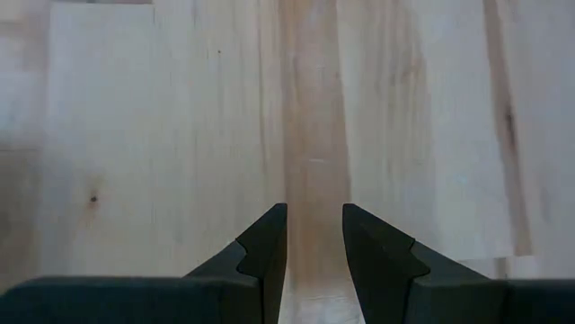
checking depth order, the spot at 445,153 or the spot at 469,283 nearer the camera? the spot at 469,283
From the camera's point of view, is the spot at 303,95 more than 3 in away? yep
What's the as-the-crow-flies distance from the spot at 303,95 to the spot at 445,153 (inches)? ~2.9 in
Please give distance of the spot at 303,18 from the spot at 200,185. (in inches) ~3.7 in
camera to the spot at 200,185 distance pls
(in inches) ~4.9 in
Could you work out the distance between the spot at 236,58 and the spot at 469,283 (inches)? ~4.9 in
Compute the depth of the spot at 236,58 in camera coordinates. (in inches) ~5.3 in
